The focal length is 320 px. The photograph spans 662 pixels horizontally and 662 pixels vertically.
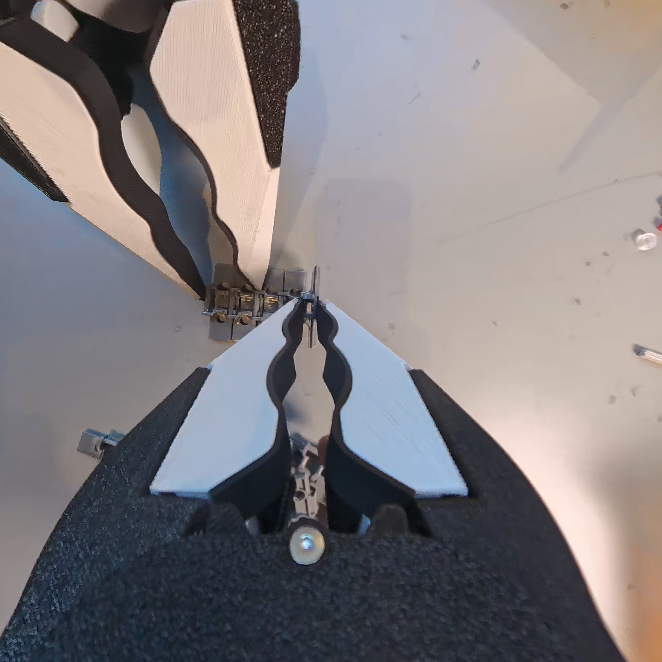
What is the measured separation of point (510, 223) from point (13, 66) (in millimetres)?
194

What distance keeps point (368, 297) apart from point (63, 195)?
128 mm

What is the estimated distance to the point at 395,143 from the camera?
0.166 metres

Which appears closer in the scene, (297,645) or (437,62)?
(297,645)

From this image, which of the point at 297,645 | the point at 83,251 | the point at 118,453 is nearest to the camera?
the point at 297,645

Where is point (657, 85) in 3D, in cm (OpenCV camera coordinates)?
(16.1, -12.2, 17.4)

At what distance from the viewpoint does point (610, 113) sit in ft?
0.566

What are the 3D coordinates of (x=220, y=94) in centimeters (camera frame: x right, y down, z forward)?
(-3.0, -6.3, 8.6)

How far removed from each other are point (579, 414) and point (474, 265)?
0.096m

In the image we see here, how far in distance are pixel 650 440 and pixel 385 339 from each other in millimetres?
149

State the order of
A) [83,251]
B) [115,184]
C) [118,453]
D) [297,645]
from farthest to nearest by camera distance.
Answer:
[83,251] > [115,184] > [118,453] > [297,645]

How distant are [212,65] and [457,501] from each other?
115mm

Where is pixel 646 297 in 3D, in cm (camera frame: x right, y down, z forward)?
(16.1, -1.7, 17.6)

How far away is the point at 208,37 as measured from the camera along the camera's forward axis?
0.253 ft

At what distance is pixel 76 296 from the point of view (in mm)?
157

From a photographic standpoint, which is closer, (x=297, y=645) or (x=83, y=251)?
(x=297, y=645)

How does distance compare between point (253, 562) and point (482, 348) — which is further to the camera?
point (482, 348)

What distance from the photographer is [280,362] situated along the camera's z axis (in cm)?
9.8

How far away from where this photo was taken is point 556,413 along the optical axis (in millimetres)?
175

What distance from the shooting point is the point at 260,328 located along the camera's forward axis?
0.370ft

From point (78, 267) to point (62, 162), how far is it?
81 mm

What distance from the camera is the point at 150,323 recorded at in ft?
0.525

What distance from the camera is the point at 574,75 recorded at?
171 millimetres
